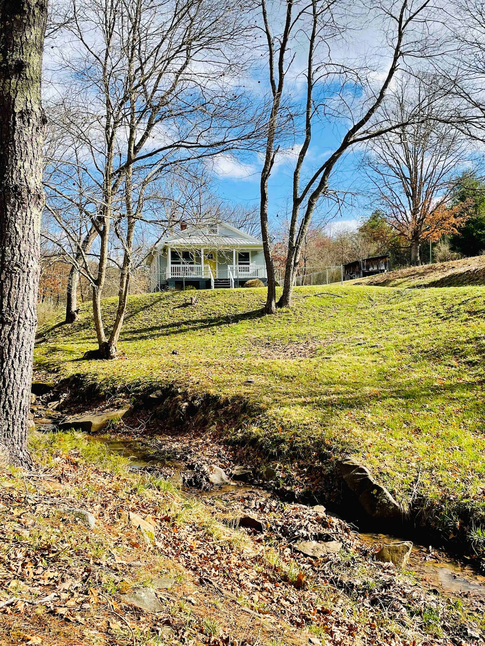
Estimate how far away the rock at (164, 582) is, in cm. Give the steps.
Edge pixels: (151, 583), (175, 581)
Actual span: about 16.6 cm
Span in the image = sqrt((175 - 151)^2 + (583 - 581)^2) = 24 px
Focal length: about 410 px
Depth = focal length * actual span / span in the image = 410 * 16.6 / 24 = 283.6 cm
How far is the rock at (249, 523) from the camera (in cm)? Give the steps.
Edge pixels: (239, 520), (263, 526)
Actual span: about 29.2 cm
Span in the image = sqrt((263 - 239)^2 + (526 - 520)^2) = 25 px
Depth = focal length * actual span / span in the image = 410 * 29.2 / 25 = 478.9 cm
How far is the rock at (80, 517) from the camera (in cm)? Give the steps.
Edge pixels: (60, 508), (93, 527)
Actual span: about 31.0 cm
Span in the image = sqrt((93 - 60)^2 + (527 - 508)^2) = 38 px
Depth = focal length * actual span / span in the image = 410 * 31.0 / 38 = 334.5 cm
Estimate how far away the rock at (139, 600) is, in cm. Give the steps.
Edge pixels: (122, 595), (162, 611)
Actual span: about 27.2 cm
Span in the image = sqrt((162 - 122)^2 + (611 - 595)^2) = 43 px
Depth = focal length * actual span / span in the image = 410 * 27.2 / 43 = 259.3 cm
